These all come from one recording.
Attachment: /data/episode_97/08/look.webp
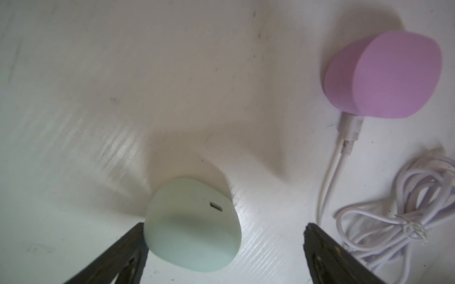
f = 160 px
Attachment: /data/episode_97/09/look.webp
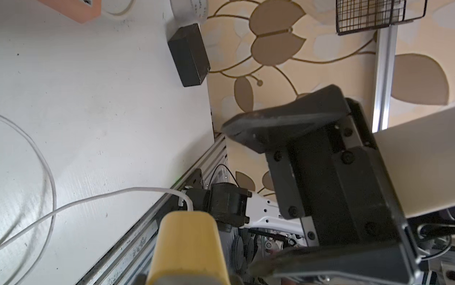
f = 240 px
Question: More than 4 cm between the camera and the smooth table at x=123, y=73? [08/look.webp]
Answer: Yep.

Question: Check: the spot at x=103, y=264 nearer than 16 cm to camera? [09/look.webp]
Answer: Nope.

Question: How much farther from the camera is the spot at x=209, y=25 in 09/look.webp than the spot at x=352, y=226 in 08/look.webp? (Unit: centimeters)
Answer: 55.7

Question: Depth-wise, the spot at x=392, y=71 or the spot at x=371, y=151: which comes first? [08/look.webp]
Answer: spot at x=392, y=71

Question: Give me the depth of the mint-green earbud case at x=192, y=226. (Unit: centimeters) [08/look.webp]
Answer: 7.9

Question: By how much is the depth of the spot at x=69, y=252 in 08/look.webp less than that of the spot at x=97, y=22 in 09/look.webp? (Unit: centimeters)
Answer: 21.8

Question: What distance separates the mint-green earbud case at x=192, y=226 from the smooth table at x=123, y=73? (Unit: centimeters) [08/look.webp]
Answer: 7.9

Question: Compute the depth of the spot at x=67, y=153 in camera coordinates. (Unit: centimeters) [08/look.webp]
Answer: 8.4

